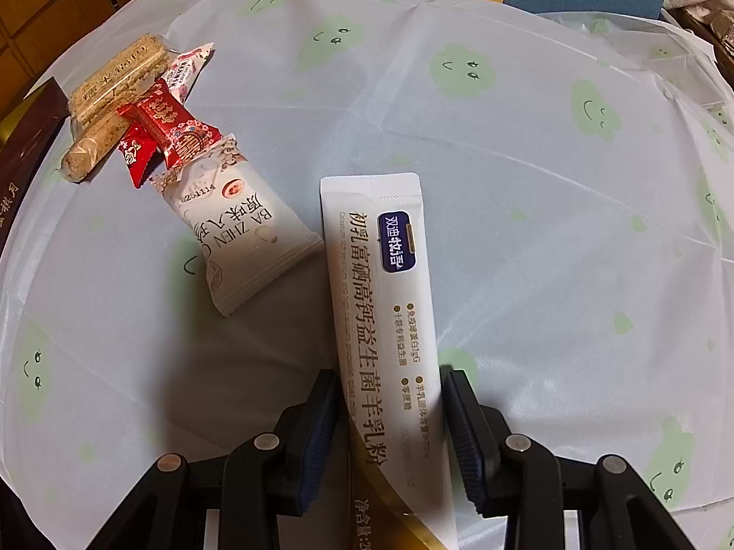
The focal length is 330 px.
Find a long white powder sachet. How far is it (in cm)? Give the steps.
Position in the image: (393, 362)
Opposite edges: (342, 387), (440, 380)
Size in the image = sqrt((440 - 342)^2 + (387 - 380)^2) = 98 px
Physical size ≈ 3.4 cm
Distance from the camera = focal length * physical size / size in the image = 330 * 3.4 / 98 = 11.4 cm
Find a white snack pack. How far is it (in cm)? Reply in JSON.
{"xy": [236, 232], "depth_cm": 12.3}
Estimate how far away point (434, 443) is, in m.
0.106
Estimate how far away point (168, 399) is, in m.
0.110
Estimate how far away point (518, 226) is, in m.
0.142
